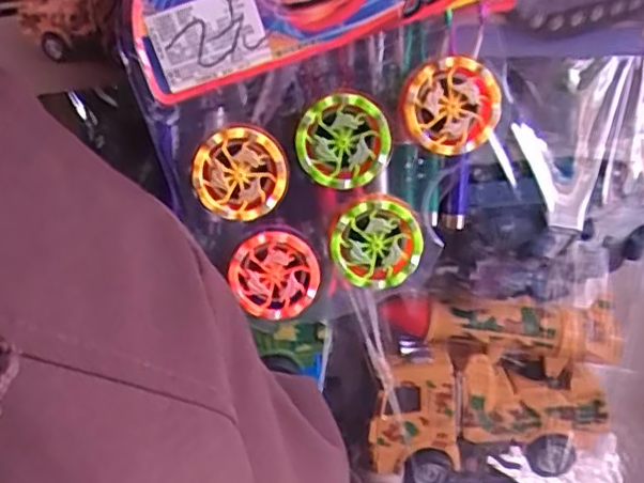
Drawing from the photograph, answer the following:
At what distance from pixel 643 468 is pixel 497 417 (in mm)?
156

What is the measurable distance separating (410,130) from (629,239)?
0.151 metres

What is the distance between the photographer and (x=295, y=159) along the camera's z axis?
30.8 centimetres

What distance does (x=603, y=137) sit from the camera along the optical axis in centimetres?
34.9

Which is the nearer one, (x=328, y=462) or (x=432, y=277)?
(x=328, y=462)

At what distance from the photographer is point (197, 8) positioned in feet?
0.919

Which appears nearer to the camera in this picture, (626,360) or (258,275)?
(258,275)

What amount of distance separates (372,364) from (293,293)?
9.7 cm

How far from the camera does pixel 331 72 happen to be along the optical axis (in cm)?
32.4

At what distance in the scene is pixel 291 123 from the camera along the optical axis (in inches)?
12.78

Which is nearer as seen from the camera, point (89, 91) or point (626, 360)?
point (89, 91)

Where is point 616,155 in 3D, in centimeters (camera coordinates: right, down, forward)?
(15.3, -4.5, 35.1)

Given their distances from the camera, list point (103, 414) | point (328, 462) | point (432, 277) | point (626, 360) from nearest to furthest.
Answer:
point (103, 414) < point (328, 462) < point (432, 277) < point (626, 360)

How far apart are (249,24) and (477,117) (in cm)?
10.5

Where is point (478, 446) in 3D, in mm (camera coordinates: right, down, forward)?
(96, 126, 413)

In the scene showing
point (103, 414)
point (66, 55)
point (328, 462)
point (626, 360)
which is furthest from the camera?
point (626, 360)

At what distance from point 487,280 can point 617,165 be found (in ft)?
0.302

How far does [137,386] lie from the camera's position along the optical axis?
16.9 cm

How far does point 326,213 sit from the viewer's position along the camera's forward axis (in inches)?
12.94

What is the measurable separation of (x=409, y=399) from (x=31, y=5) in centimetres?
28.7

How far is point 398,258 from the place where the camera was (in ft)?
1.016

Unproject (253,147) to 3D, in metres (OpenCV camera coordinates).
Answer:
(-0.031, -0.042, 0.300)

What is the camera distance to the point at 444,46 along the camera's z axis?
0.306 meters
